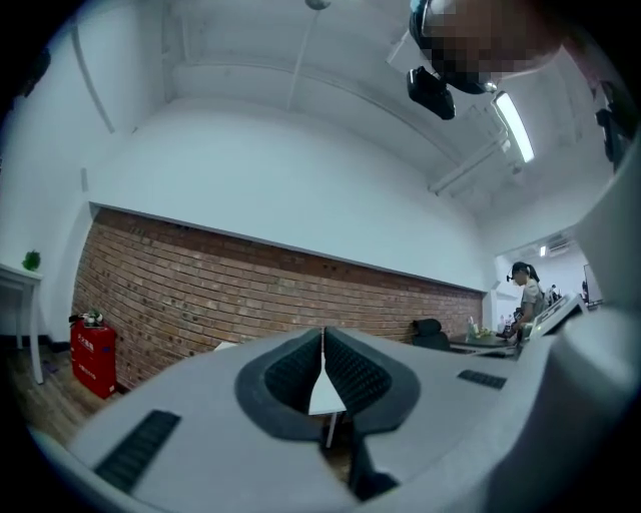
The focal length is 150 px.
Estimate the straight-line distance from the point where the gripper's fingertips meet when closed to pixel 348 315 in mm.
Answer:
1039

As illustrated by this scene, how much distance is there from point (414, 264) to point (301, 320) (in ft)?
3.544

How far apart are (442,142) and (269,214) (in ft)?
7.630

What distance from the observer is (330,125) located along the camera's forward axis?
1.447 meters

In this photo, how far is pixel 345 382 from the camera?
3.13 inches

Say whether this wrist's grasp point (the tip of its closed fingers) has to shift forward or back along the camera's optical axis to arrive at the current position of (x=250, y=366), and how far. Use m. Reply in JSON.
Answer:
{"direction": "back", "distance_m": 0.054}

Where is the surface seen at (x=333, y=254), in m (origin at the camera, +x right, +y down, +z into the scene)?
(0.083, -0.001, 1.002)

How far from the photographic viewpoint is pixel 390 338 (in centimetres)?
111.1

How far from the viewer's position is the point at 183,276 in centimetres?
77.2

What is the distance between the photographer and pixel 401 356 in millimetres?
63

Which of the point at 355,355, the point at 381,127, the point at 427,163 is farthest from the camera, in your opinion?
the point at 427,163

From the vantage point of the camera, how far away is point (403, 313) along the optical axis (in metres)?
1.220

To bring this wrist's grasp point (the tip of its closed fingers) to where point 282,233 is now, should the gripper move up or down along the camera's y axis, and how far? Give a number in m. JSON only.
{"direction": "up", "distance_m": 0.187}

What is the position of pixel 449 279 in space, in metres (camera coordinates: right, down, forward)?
(1.470, 0.274, 1.412)

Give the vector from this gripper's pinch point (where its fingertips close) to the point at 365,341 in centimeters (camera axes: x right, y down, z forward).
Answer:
(1.9, -0.1, -2.8)

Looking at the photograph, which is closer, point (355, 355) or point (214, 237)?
point (355, 355)

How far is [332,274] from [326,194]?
610 mm

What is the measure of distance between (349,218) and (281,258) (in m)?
0.580

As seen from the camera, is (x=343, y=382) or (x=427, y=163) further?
(x=427, y=163)

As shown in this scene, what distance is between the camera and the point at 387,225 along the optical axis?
1.255 meters

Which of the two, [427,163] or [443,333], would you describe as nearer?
[443,333]

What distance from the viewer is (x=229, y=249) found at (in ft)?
3.018

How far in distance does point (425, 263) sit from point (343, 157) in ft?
4.310

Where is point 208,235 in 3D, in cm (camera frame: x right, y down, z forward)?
(-76.4, -13.1, 89.3)

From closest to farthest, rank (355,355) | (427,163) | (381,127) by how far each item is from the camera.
(355,355) < (381,127) < (427,163)

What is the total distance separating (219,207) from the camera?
2.738 ft

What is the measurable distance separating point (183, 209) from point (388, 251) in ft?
4.962
